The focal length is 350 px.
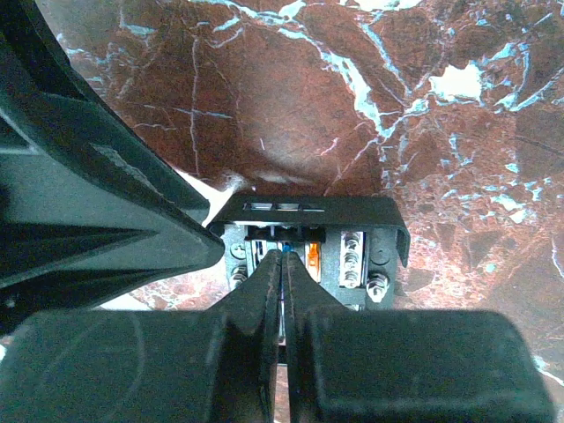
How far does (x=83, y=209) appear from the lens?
10.0cm

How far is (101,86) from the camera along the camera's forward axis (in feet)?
0.540

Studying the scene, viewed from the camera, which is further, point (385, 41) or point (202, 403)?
point (385, 41)

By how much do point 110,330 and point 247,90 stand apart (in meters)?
0.139

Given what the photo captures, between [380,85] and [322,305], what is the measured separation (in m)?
0.103

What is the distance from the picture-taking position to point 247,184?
175mm

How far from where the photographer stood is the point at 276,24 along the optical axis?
142 millimetres

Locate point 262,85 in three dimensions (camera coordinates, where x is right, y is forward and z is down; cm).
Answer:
(-1.0, 15.3, -5.7)

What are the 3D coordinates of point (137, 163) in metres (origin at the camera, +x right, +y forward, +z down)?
(-0.056, 0.133, -0.020)

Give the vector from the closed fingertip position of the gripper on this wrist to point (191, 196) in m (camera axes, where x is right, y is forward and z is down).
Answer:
(-0.035, 0.004, -0.026)

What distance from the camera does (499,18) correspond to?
5.13 inches

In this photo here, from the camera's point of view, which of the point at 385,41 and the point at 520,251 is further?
the point at 520,251

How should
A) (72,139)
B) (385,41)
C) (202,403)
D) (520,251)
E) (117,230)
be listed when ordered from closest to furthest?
1. (202,403)
2. (72,139)
3. (117,230)
4. (385,41)
5. (520,251)

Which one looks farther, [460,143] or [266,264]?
[460,143]

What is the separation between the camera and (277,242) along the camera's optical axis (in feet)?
0.514

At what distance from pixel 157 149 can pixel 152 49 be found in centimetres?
4.6

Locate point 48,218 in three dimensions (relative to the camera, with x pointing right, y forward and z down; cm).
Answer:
(-6.7, 9.7, 0.1)

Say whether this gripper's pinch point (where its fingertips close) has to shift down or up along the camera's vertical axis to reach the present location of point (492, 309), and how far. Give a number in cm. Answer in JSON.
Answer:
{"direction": "down", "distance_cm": 3.3}

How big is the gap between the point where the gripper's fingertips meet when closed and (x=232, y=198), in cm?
3.9

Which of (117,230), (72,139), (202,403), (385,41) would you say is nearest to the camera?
(202,403)

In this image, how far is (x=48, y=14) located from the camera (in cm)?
15.4

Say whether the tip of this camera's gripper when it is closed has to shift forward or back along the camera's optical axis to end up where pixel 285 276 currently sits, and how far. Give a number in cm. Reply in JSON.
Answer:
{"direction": "back", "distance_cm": 3.7}

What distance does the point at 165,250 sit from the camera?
12.7 centimetres

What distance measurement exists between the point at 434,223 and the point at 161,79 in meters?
0.146

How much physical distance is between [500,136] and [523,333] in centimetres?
11.4

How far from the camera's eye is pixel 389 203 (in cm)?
15.8

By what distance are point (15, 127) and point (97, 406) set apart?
0.218 feet
